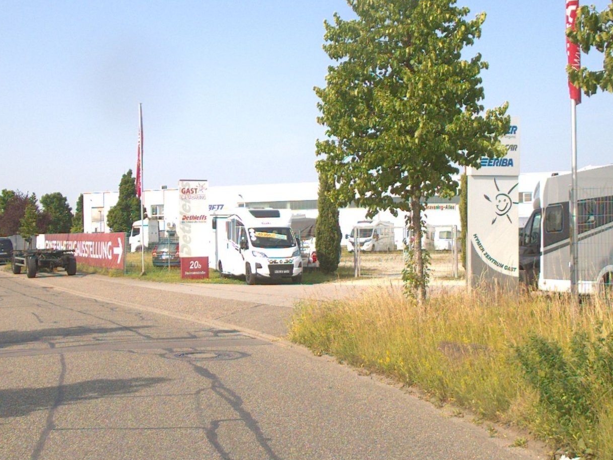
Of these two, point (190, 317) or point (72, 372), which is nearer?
point (72, 372)

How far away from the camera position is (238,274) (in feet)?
103

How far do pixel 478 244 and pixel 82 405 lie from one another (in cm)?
1134

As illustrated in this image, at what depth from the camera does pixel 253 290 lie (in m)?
26.5

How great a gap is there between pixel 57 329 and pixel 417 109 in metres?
8.66

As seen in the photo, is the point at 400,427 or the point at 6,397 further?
the point at 6,397

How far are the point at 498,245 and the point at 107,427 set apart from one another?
12340mm

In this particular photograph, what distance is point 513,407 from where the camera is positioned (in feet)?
23.1

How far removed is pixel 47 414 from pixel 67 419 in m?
0.28

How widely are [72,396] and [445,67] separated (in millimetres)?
6972

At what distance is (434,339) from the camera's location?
9257mm

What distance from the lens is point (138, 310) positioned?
828 inches

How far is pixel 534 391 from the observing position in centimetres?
644

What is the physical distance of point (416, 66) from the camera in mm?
10750

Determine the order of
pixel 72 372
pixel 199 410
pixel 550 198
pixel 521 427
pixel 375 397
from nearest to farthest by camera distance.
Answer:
pixel 521 427
pixel 199 410
pixel 375 397
pixel 72 372
pixel 550 198

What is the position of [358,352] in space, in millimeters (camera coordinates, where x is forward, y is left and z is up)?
(10792, -687, -1550)

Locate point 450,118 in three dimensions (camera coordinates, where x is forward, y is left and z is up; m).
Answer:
(11.75, -2.06, 1.52)

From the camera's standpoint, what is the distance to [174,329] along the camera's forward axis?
624 inches

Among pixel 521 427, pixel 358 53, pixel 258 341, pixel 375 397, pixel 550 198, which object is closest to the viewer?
pixel 521 427

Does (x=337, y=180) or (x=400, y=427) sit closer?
(x=400, y=427)

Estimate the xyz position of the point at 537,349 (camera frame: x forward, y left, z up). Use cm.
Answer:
(624, -175, -86)

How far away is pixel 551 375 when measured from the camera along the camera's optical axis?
6190 mm

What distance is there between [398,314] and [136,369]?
3388 mm
